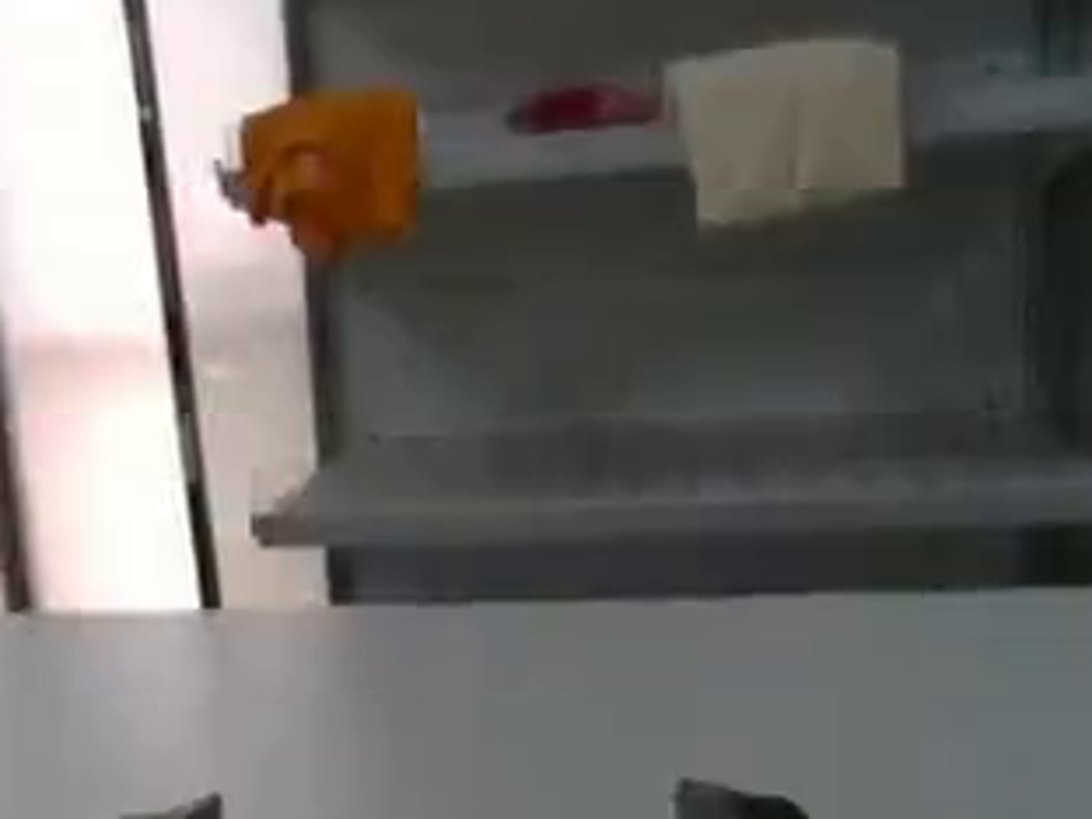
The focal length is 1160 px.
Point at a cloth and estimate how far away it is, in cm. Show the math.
Position in the image: (785, 106)
Endpoints: (684, 146), (902, 110)
Apparent size = √((902 - 684)² + (146 - 110)²) = 221 px
Physical size ≈ 19.4 cm
Distance = focal length · physical size / apparent size = 1160 · 19.4 / 221 = 101.8 cm
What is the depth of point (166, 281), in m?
1.126
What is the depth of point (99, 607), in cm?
202.3
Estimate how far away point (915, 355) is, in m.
1.417
